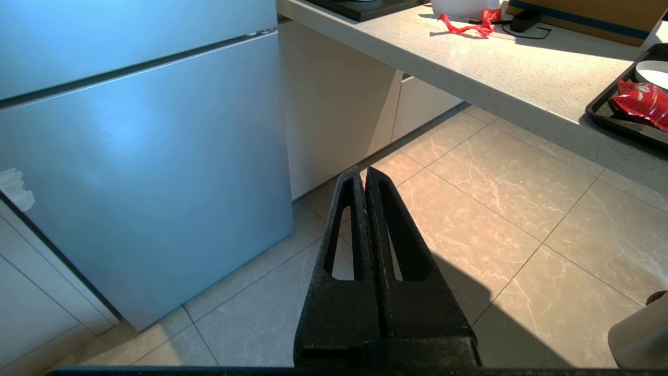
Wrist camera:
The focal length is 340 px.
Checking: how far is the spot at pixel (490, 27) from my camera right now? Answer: Roughly 64.9 cm
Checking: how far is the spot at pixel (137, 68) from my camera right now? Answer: Roughly 63.1 cm
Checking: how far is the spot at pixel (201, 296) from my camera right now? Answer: Roughly 112.1 cm
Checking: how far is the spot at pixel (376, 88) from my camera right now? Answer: Roughly 126.9 cm
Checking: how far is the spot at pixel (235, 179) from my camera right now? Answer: Roughly 94.3 cm
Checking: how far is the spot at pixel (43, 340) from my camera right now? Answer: Roughly 89.8 cm
